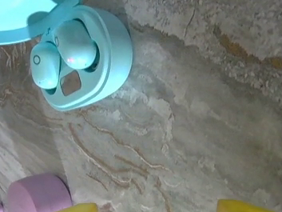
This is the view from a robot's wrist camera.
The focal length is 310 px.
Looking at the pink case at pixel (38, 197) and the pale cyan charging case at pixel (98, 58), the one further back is the pink case.
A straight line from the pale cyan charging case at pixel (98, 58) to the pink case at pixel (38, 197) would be 90 millimeters long.
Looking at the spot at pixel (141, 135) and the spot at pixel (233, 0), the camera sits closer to the spot at pixel (233, 0).
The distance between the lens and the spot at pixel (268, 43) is 94 millimeters.
